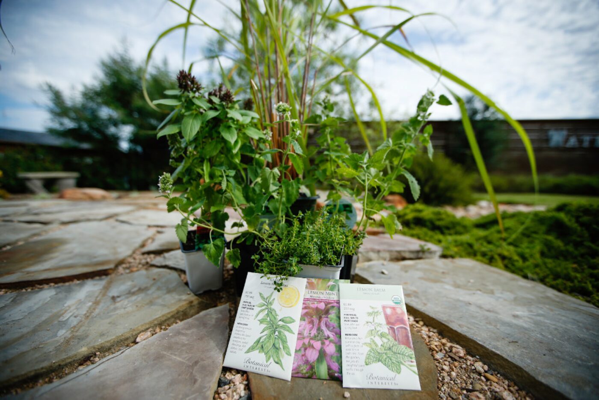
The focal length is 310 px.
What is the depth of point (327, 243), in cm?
39.9
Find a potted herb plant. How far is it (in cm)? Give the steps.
Position in the image: (205, 171)
Endpoints: (194, 78), (203, 290)
Span in the image = √((203 - 194)² + (290 - 78)²) = 212 px
True span ≈ 31.1 cm
Distance from the camera = focal length × true span / span in the image = 310 × 31.1 / 212 = 45.5 cm
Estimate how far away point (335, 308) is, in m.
0.39
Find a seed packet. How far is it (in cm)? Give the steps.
Position in the image: (266, 326)
Endpoints: (255, 371), (272, 277)
Span in the image = √((272 - 255)² + (371 - 277)²) = 96 px
True span ≈ 11.8 cm
Distance from the camera = focal length × true span / span in the image = 310 × 11.8 / 96 = 38.1 cm
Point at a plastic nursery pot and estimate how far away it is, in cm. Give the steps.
Position in the image: (200, 267)
Endpoints: (187, 232), (211, 290)
Span in the image = √((211 - 187)² + (290 - 232)²) = 63 px
True span ≈ 10.3 cm
Distance from the camera = focal length × true span / span in the image = 310 × 10.3 / 63 = 50.7 cm
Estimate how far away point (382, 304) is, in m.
0.39
